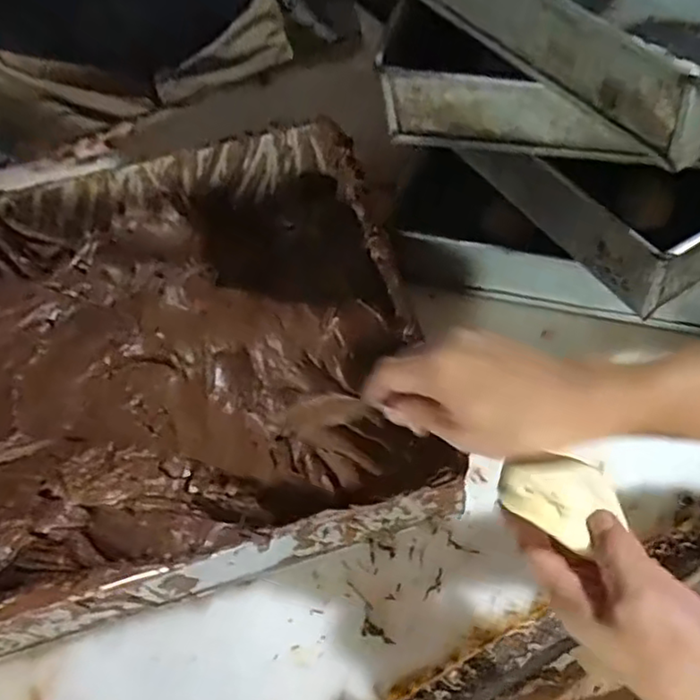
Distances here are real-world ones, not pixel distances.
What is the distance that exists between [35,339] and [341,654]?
1.139 ft

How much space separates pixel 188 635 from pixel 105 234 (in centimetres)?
40.9

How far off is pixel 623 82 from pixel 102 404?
40.5cm

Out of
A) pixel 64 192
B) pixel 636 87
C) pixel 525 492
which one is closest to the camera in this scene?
pixel 525 492

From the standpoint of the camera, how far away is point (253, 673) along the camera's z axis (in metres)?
0.44

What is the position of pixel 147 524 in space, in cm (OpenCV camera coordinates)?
(-12.9, 12.2, 45.9)

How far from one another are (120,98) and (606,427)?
0.79 meters

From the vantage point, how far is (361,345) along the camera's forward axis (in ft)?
1.81

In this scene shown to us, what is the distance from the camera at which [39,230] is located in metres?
0.73

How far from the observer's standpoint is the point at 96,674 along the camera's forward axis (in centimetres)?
46.6

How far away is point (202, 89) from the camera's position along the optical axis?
0.96m

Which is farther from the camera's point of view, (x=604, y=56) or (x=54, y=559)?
(x=54, y=559)

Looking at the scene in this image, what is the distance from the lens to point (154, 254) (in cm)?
72.8

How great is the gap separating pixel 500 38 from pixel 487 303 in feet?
0.72

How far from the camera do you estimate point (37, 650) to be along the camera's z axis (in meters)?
0.48

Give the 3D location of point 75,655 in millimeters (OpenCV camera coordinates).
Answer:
(-188, 220, 475)

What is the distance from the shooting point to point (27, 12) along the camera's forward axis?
0.88 metres

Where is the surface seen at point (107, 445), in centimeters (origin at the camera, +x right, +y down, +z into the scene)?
(-15.9, 7.3, 49.1)

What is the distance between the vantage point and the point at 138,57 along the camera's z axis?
3.061 ft

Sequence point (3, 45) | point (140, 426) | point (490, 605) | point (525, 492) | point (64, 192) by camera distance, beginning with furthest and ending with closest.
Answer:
point (3, 45)
point (64, 192)
point (140, 426)
point (490, 605)
point (525, 492)

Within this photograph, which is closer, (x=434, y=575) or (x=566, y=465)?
(x=566, y=465)

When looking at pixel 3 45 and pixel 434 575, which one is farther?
pixel 3 45

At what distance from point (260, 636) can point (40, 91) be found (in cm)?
70.8
